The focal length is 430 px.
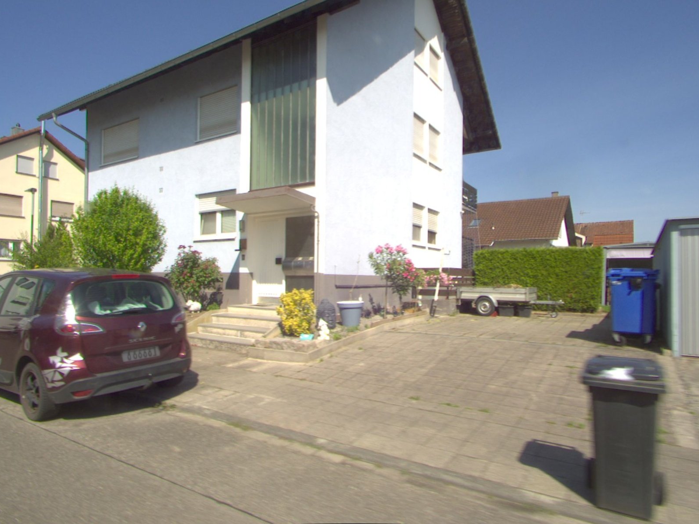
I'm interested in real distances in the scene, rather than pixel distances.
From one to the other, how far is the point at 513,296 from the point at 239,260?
7.72 meters

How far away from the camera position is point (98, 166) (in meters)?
15.9

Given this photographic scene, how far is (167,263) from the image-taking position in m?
13.4

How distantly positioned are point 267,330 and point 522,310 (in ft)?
24.3

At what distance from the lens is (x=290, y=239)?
10.5 m

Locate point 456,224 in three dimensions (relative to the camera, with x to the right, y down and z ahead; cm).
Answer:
(419, -143, 1681)

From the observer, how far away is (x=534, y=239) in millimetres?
26330

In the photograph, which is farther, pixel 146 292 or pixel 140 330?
pixel 146 292

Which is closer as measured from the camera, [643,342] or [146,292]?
[146,292]

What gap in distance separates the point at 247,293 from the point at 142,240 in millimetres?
2733

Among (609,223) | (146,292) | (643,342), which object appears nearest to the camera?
(146,292)

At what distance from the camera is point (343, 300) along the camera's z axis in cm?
1017

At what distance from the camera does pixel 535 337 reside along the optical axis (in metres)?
8.54

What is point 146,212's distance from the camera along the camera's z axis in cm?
1013

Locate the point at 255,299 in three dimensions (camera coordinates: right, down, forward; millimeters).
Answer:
(-2414, 933, 11072)

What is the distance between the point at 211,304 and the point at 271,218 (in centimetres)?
329

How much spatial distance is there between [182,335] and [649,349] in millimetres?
7309

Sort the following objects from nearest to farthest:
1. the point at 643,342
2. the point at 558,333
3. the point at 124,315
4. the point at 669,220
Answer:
the point at 124,315 < the point at 669,220 < the point at 643,342 < the point at 558,333

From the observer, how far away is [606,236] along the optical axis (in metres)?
46.8

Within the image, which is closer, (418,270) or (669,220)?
(669,220)

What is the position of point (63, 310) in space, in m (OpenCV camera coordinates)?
(-3.08, 0.51, 4.62)

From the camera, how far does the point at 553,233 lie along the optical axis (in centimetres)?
2634

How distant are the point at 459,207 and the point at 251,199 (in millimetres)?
9979
